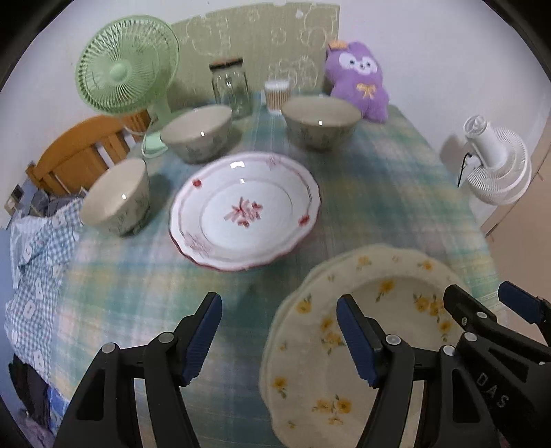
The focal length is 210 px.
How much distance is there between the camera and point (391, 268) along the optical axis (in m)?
0.162

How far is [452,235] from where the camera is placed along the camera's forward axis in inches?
8.65

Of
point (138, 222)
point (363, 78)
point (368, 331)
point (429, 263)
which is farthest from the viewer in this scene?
point (363, 78)

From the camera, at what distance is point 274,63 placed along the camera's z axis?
1.293 ft

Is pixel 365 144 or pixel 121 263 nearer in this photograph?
pixel 121 263

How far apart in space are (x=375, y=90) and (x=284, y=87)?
0.633 ft

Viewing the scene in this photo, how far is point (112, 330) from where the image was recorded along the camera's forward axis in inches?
7.29

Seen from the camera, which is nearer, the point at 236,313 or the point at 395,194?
the point at 236,313

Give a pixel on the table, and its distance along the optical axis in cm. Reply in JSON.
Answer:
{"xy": [396, 179], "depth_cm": 27.9}

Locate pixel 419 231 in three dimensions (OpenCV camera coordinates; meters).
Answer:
(0.182, -0.011, 0.228)

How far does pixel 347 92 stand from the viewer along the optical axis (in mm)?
343

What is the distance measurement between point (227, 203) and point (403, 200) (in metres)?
0.241

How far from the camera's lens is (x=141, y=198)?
0.738ft

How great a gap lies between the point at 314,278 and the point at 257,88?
52.5 cm

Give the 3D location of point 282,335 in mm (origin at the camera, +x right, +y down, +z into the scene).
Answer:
(4, 70, 145)

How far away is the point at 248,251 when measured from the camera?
0.223 meters

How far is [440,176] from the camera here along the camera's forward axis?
0.927ft

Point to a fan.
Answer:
(127, 65)

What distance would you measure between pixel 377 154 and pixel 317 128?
0.133 metres
